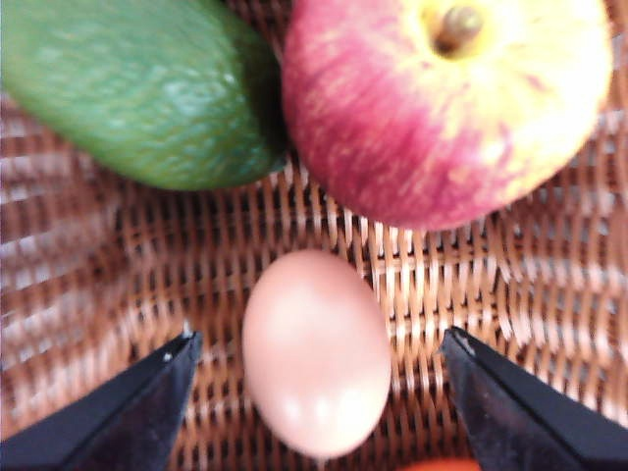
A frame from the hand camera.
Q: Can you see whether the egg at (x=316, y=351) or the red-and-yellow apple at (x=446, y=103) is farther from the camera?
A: egg
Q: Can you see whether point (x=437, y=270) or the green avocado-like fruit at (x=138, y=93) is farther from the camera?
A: point (x=437, y=270)
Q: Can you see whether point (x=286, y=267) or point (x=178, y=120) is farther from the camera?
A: point (x=286, y=267)
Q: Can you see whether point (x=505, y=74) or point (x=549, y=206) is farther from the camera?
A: point (x=549, y=206)
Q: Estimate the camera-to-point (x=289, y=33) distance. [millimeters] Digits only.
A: 89
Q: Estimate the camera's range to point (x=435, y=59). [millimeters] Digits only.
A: 80
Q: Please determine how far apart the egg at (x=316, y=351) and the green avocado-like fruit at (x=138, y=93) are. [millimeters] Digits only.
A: 75
